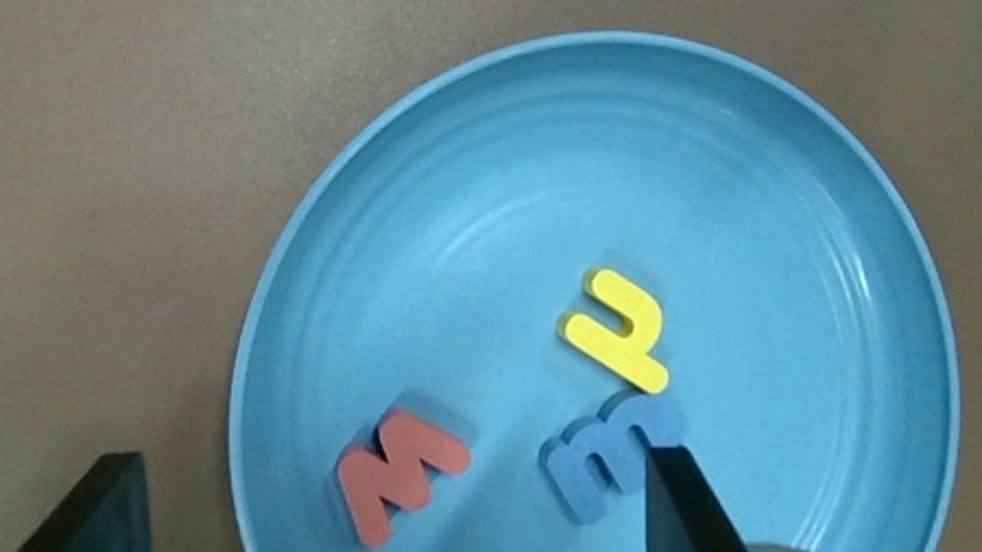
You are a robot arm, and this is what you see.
(1) To center the blue plate at (775, 195) on the gripper's axis, what sideways and vertical motion is required? Measure in cm. A rough figure will do.
Solution: Right: 10 centimetres and up: 4 centimetres
(2) Robot self-check: advance 6 centimetres in gripper direction; still short of the blue plate at (775, 195)? Write 1 for yes and 0 for no.
Solution: 1
(3) In order to align with the yellow letter at (629, 334), should the arm translate left or right?
Solution: Right
